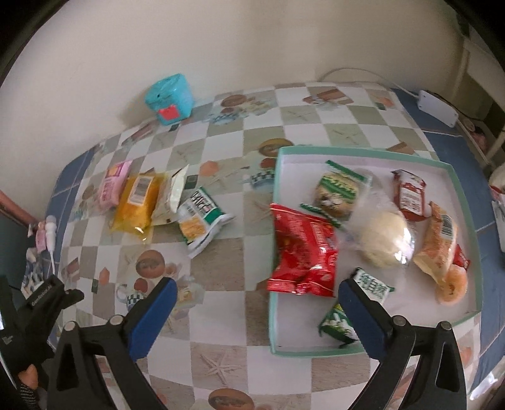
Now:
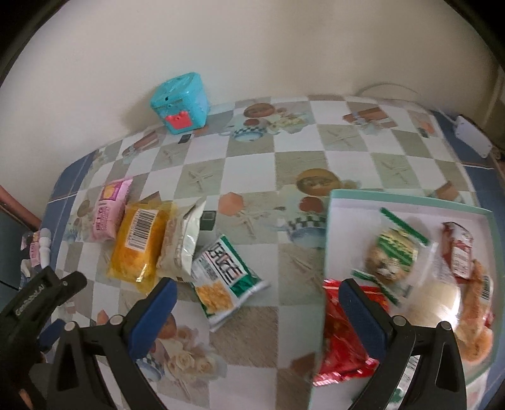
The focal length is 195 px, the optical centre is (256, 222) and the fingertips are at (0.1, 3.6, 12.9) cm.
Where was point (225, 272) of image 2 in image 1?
[201, 209]
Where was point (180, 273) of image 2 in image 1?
[168, 215]
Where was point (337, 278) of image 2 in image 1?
[282, 204]
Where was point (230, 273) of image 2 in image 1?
[205, 209]
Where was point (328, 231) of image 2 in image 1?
[276, 176]
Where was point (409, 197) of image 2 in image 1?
[351, 149]
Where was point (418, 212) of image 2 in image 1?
[367, 164]
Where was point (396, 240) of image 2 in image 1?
[337, 180]
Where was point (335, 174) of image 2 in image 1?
[291, 141]
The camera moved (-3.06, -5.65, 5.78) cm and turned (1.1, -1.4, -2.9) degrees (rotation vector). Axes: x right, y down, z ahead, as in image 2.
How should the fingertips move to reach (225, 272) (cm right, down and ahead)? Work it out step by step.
Match in image 1: (201, 209)
Lens distortion: small
Without the rotation = (201, 209) rotated by (-1.1, 1.4, 2.9) degrees = (207, 210)
Parallax in y = 210 − 272 = -62 px
Pixels from centre = 210 − 222 = -12 px
Depth = (focal length × move down − pixels from centre × move ahead) / parallax = (195 × (-5.65) − (-12) × 5.78) / (-62) = (-1101.75 − (-69.36)) / (-62) = -1032.39 / (-62) = 16.7 cm
Right of the camera ≈ -2.7 cm
Down from the camera ≈ 4.5 cm
Offset = (right, down, depth) − fingertips = (-2.7, 4.5, 16.7) − (0.1, 3.6, 12.9) = (-2.8, 0.9, 3.8) cm
Between the fingers? no
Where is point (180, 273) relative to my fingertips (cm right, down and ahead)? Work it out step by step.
Match in image 1: (168, 215)
Lens distortion: too large to triangulate
Depth by eye ≈ 16.3 cm
Right of the camera ≈ -6.9 cm
Down from the camera ≈ 4.7 cm
Offset = (right, down, depth) − fingertips = (-6.9, 4.7, 16.3) − (0.1, 3.6, 12.9) = (-7.0, 1.1, 3.4) cm
Between the fingers? no
